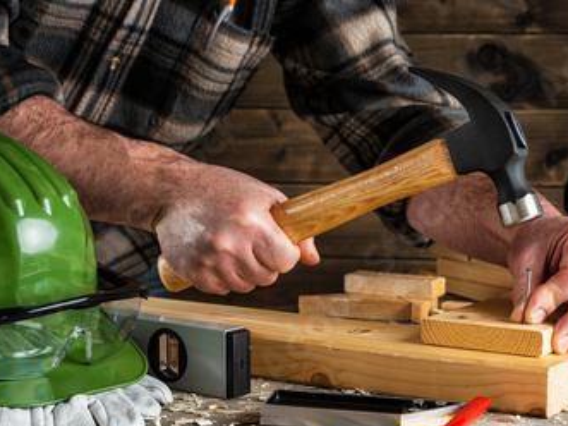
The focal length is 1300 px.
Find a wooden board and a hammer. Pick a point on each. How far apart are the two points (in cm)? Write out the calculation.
Wooden board: pixel (393, 359), depth ≈ 114.9 cm
Hammer: pixel (419, 170), depth ≈ 112.6 cm
Gap across the image ≈ 16.7 cm
Depth gap = 114.9 - 112.6 = 2.3 cm
Total distance = √(gap across the image² + depth gap²) = √(16.7² + 2.3²) = 16.9 cm
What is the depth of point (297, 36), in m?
1.572
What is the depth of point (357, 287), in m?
1.379
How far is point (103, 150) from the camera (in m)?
1.195
